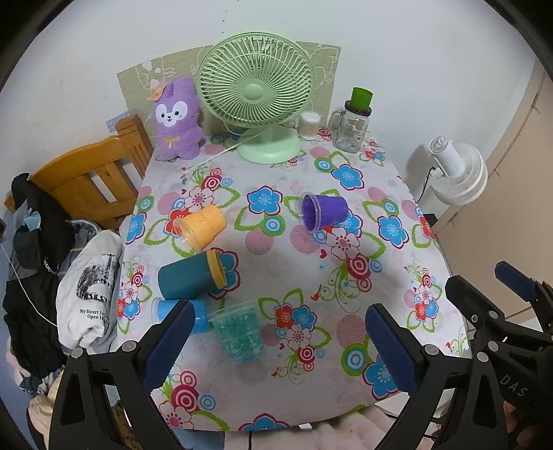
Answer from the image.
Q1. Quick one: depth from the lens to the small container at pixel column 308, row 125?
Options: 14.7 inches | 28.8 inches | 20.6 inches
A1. 20.6 inches

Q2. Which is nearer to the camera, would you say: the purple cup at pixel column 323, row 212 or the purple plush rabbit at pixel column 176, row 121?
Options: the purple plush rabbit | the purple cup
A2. the purple cup

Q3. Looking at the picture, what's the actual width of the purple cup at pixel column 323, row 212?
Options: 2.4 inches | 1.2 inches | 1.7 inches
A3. 2.4 inches

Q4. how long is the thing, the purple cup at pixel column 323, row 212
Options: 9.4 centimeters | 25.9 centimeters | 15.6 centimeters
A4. 9.4 centimeters

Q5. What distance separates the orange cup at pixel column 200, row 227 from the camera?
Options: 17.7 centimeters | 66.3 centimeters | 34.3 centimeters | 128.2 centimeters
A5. 34.3 centimeters

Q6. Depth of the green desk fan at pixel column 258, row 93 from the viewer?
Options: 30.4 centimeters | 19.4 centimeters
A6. 30.4 centimeters

